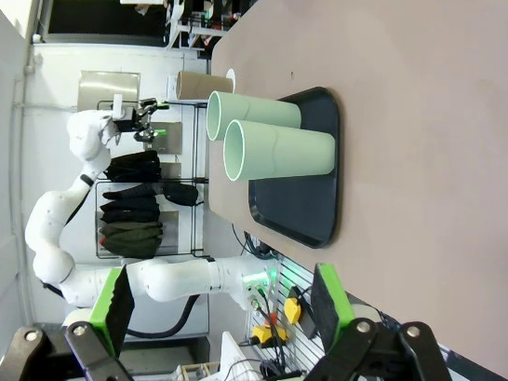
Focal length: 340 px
* **closer one (the mint cup at 260,150, the black tray):** mint cup
* **required jaw opening for the mint cup at 260,150 (inches):** 2.8
